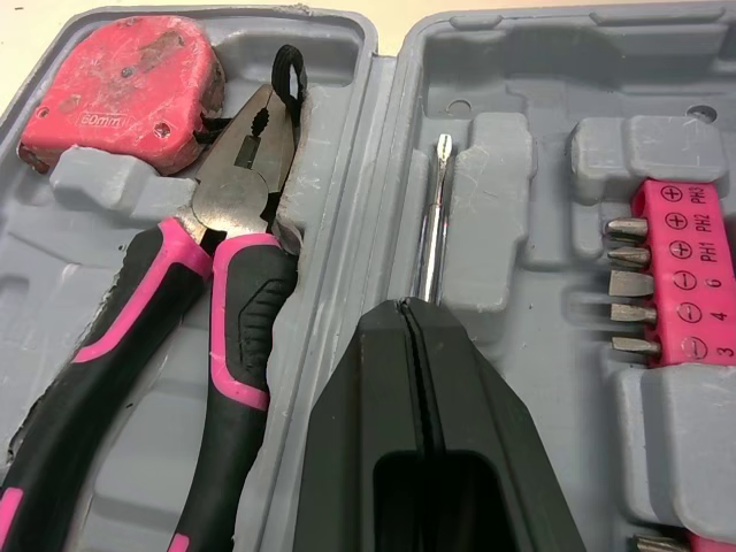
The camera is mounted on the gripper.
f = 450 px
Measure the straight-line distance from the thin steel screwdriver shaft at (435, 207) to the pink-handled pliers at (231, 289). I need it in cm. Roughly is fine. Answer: 6
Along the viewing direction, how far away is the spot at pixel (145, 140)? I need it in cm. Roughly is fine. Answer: 14
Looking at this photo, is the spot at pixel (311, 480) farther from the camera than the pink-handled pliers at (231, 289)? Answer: No.
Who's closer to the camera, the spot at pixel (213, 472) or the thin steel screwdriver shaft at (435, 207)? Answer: spot at pixel (213, 472)
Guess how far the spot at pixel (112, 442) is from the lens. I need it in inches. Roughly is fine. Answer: 4
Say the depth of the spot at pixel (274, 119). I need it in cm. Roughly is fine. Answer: 14
